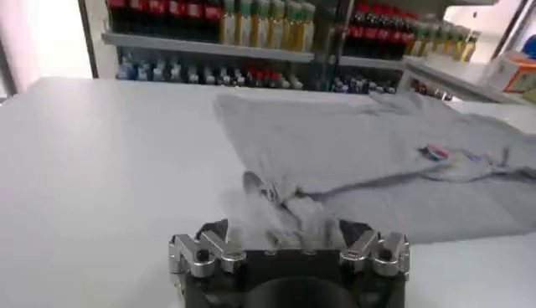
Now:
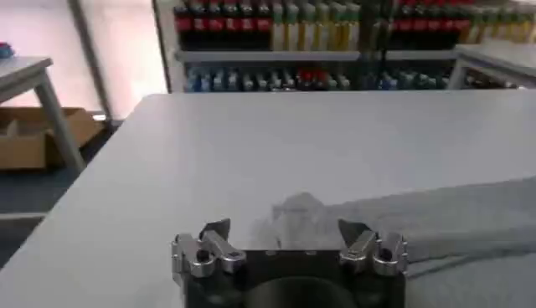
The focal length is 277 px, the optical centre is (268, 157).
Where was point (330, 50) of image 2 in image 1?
[283, 49]
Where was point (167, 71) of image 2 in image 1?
[92, 57]
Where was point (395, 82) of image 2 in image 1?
[347, 88]
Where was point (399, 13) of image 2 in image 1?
[353, 20]
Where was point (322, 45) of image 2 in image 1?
[275, 43]
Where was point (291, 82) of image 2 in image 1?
[242, 79]
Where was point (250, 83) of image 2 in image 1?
[196, 77]
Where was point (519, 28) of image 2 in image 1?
[454, 46]
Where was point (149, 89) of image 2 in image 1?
[70, 74]
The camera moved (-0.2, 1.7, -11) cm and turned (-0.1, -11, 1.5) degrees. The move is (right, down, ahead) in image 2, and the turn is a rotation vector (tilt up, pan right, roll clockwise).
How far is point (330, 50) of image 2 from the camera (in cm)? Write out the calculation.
Match in image 1: (283, 49)
Lens distortion: small
Without the rotation = (283, 49) rotated by (0.1, 11, -1.5) degrees = (335, 44)
Shift in y = 44 - 50 = -6 px, too small to triangulate
Estimated depth ≈ 134.4 cm
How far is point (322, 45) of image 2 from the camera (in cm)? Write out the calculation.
Match in image 1: (275, 43)
Lens distortion: small
Without the rotation = (275, 43) rotated by (0.1, 11, -1.5) degrees = (326, 39)
Shift in y = 39 - 45 = -6 px, too small to triangulate
Estimated depth ≈ 131.6 cm
